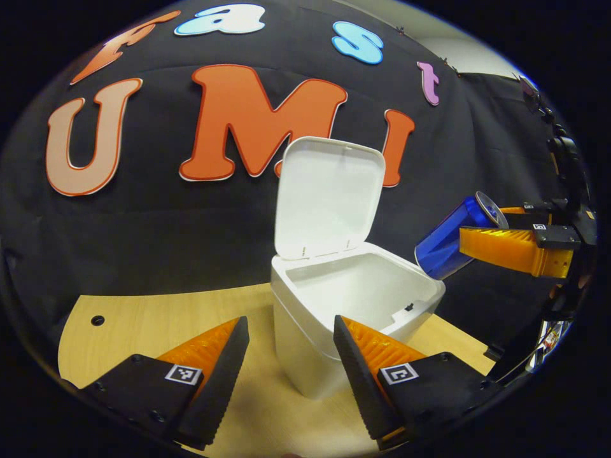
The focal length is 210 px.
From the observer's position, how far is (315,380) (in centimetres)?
21.5

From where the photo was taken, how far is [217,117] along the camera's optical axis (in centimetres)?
33.8

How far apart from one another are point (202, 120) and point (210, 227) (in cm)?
28.5

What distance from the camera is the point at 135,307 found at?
391 mm

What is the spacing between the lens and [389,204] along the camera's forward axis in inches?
25.65

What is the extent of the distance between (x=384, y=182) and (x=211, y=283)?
2.085ft

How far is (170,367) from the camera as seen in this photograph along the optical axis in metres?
0.056

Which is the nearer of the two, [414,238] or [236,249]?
[236,249]

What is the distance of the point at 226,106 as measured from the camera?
0.333 metres

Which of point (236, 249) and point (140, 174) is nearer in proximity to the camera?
point (140, 174)

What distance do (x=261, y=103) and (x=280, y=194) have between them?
29.1 cm

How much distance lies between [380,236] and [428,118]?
57.3cm

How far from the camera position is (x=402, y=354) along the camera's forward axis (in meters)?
0.083

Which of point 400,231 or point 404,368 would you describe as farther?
point 400,231

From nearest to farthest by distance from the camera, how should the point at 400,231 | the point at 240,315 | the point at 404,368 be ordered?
the point at 404,368 → the point at 240,315 → the point at 400,231

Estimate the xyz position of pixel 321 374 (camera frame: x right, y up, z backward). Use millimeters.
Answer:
(24, -208, -195)

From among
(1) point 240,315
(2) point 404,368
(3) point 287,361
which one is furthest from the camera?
(1) point 240,315

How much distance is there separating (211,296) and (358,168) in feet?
1.772

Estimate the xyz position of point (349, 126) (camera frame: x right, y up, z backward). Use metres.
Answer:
(0.121, 0.310, -0.475)

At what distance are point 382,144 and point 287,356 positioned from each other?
0.662m

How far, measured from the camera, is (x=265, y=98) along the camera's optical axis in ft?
1.177

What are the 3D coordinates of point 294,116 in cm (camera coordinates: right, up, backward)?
(-2.1, 29.9, -41.1)

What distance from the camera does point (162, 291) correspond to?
45.8 centimetres
